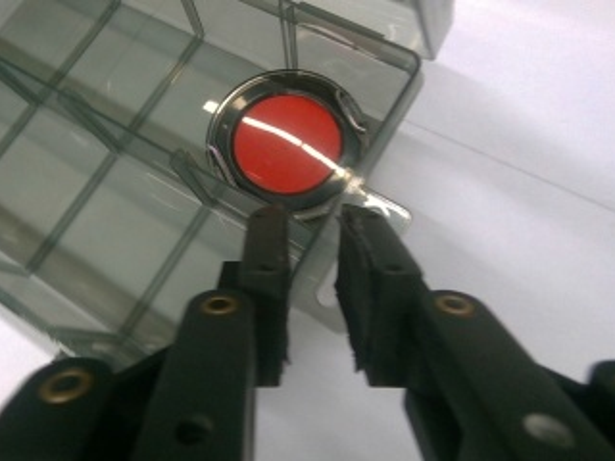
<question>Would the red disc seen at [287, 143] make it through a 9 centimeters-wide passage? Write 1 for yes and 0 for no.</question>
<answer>1</answer>
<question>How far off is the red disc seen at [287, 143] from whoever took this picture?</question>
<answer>15.5 centimeters</answer>
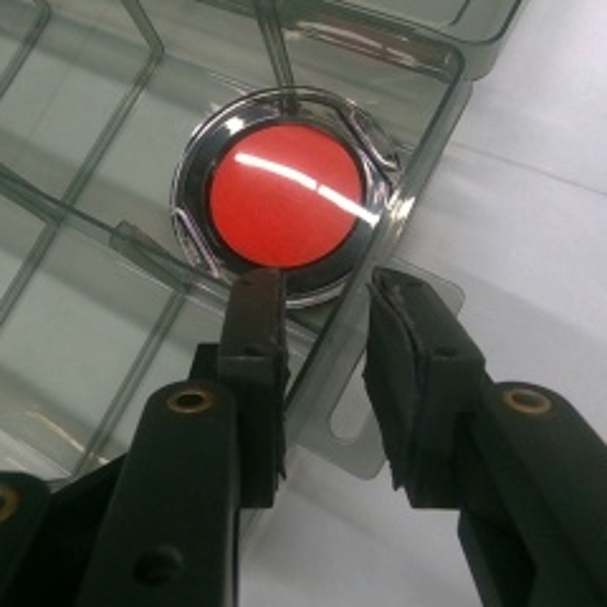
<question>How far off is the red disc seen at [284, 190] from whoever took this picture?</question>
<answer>14.2 centimeters</answer>
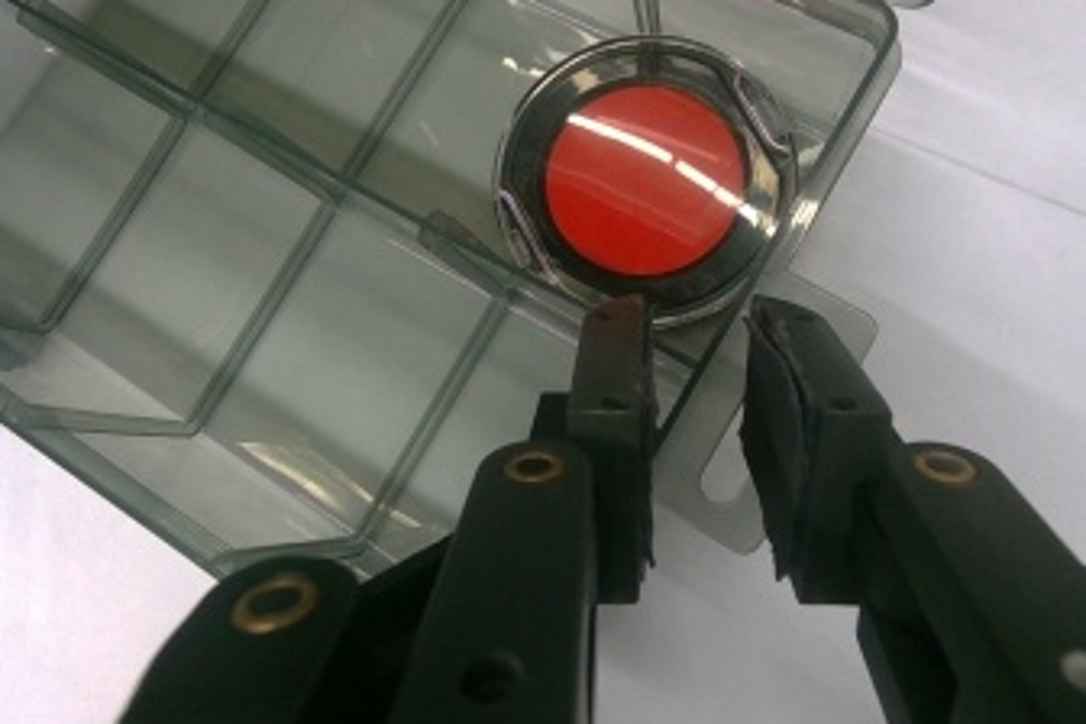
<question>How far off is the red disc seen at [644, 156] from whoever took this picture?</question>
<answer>14.0 centimeters</answer>
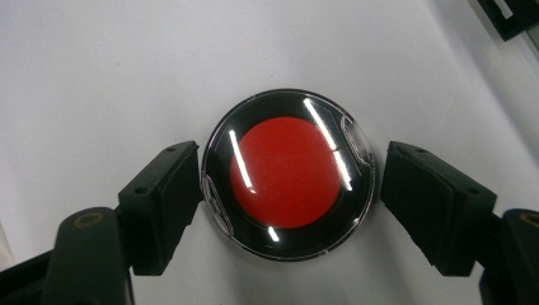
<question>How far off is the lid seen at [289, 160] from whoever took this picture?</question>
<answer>9.9 centimeters</answer>
